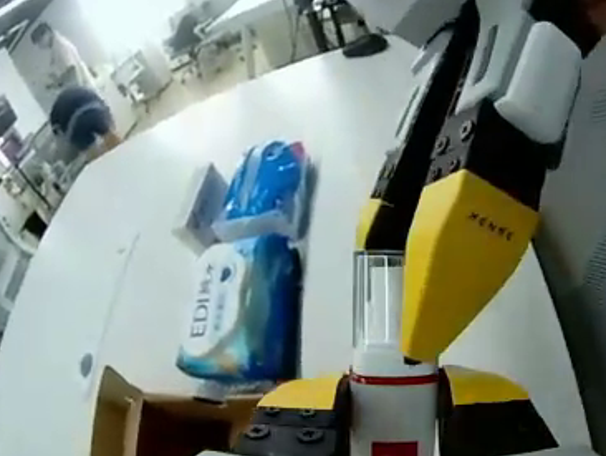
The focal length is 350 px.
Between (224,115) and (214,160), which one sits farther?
(224,115)

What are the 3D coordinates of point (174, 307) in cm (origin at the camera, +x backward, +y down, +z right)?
(-42.2, 10.0, -16.8)

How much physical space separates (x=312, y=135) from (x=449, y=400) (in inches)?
19.11

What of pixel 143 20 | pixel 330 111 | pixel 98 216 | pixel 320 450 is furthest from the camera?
pixel 143 20

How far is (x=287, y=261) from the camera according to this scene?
354 millimetres

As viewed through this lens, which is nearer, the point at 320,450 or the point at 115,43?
the point at 320,450

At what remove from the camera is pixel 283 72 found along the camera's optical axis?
767mm

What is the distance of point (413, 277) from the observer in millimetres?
84

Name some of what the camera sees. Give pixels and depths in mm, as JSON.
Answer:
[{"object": "white pump bottle", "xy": [391, 448], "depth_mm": 97}]

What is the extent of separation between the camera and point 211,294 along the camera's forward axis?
0.31 meters

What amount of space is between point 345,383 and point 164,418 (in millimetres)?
225

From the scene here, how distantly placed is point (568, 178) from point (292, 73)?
64.1 cm

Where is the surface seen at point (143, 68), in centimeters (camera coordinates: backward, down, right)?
(-419.0, -212.3, -234.9)

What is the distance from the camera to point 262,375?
0.27m

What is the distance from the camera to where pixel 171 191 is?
618 mm

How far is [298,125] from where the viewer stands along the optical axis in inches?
22.39

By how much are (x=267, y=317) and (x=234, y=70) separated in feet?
12.61

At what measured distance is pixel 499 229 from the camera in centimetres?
7.3
